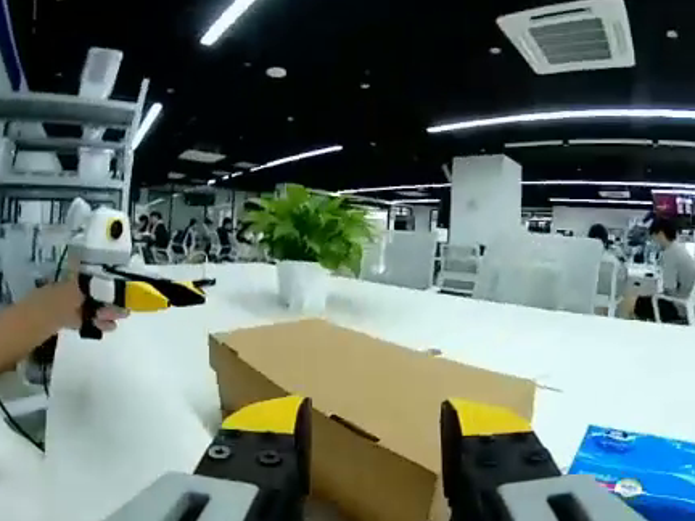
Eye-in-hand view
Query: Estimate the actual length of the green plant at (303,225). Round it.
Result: ~34cm
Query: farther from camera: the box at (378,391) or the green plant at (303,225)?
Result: the green plant
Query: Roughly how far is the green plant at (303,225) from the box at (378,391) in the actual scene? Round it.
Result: ~67cm
